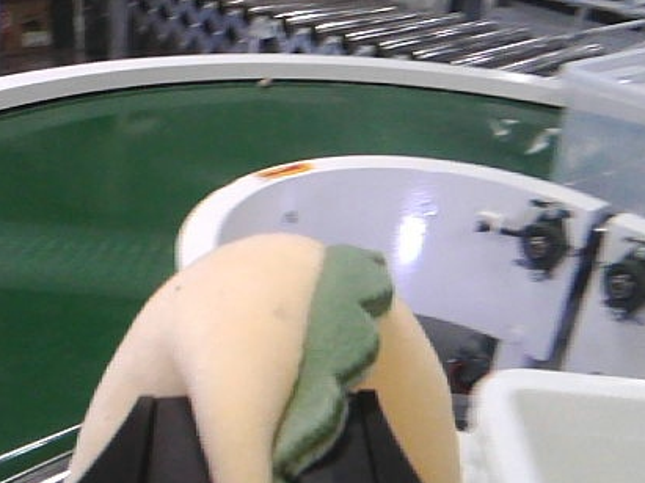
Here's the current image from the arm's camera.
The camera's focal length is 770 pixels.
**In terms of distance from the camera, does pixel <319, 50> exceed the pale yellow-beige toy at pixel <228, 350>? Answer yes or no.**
Yes

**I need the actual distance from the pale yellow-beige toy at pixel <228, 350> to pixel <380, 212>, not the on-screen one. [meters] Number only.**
0.982

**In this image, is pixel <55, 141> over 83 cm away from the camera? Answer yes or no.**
Yes

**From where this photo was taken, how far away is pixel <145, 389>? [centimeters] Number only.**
12.2

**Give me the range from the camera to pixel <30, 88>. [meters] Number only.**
1.255

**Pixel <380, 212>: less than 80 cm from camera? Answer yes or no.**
No

